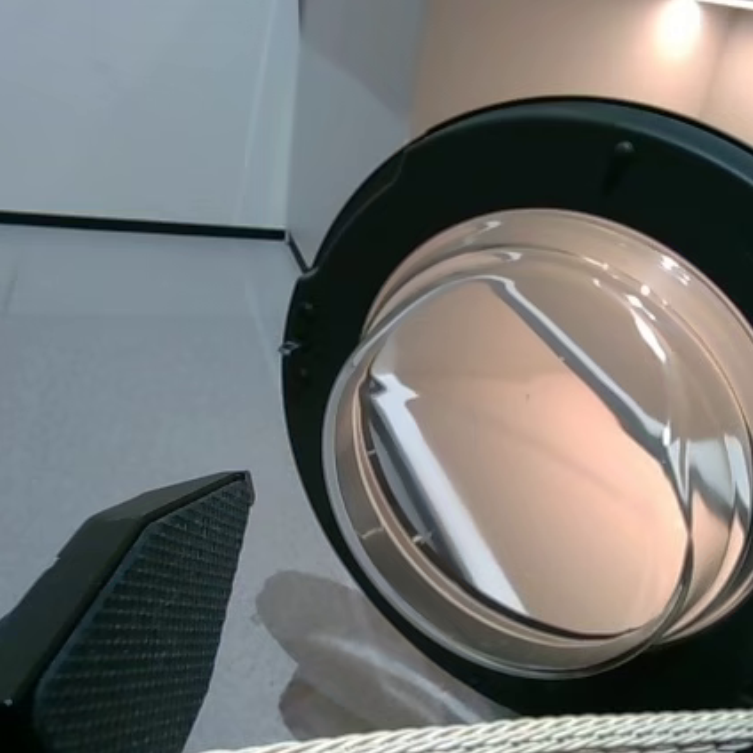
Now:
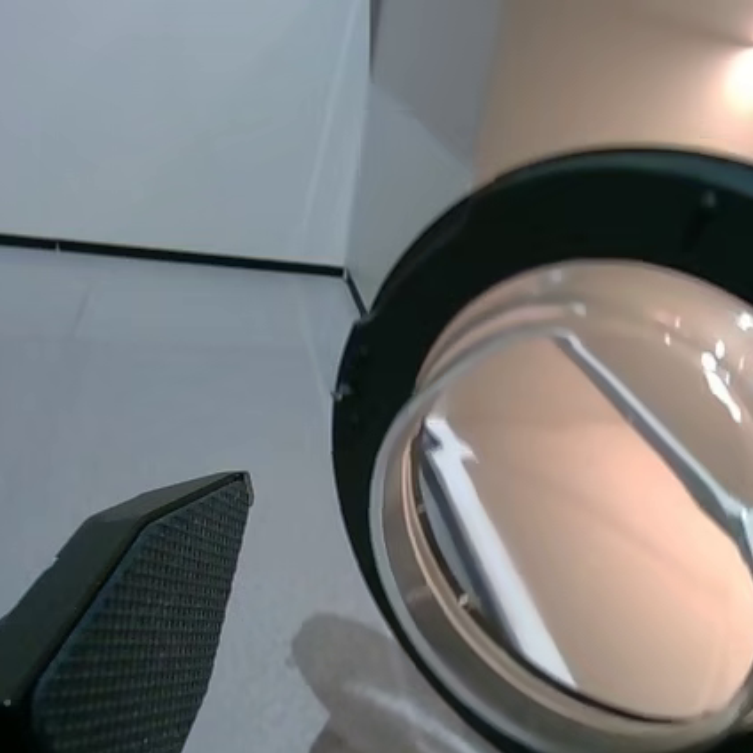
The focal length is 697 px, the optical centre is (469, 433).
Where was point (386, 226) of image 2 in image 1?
[325, 185]
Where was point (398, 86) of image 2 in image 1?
[330, 39]
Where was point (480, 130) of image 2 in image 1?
[414, 84]
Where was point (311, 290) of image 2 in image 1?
[253, 254]
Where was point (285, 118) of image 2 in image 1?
[214, 75]
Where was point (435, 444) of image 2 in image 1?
[380, 388]
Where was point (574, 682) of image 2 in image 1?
[522, 608]
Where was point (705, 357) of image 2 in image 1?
[632, 298]
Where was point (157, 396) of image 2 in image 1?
[100, 367]
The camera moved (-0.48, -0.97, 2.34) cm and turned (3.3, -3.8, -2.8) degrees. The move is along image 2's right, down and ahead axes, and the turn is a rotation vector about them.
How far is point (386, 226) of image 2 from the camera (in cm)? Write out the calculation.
Match in image 1: (325, 185)
Lens distortion: small
With the camera's turn undone = (325, 185) rotated by (-3.3, 3.8, 2.8) degrees = (386, 226)
Parallax in x = 386 - 386 = 0 px, too small to triangulate
Estimated depth: about 144.2 cm
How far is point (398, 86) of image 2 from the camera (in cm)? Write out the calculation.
Match in image 1: (330, 39)
Lens distortion: too large to triangulate
Estimated depth: about 135.5 cm
